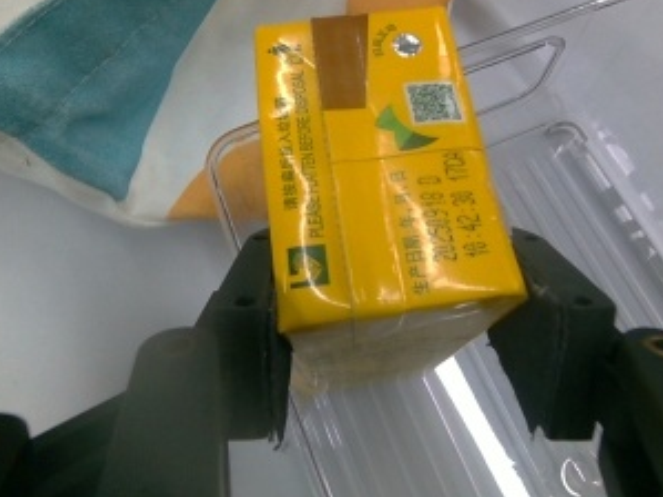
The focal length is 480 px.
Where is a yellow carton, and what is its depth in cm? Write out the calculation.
Pixel: (382, 176)
Opposite edges: (272, 209), (489, 178)
Span in pixels = sqrt((489 - 272)^2 + (209 - 178)^2) = 219 px
True span ≈ 3.8 cm
Depth = focal length * true span / span in pixels = 480 * 3.8 / 219 = 8.3 cm
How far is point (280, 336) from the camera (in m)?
0.080
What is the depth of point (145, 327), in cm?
19.3
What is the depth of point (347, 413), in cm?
18.0
